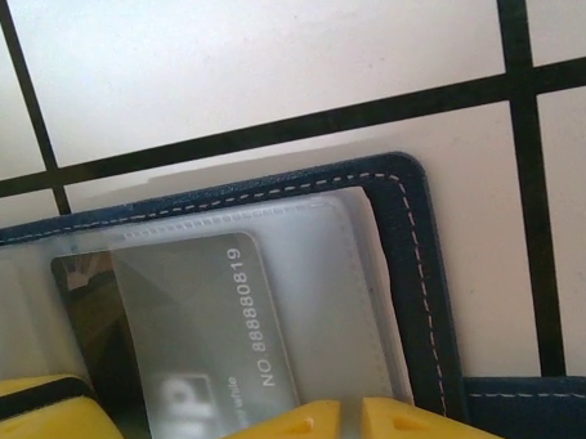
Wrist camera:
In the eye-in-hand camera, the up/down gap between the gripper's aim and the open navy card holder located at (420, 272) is 0.03 m up.
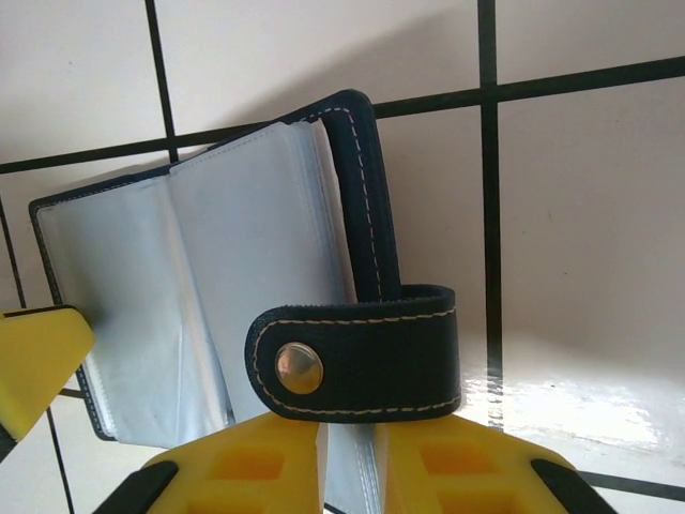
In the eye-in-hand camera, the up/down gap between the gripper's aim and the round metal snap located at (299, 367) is 0.03 m up.
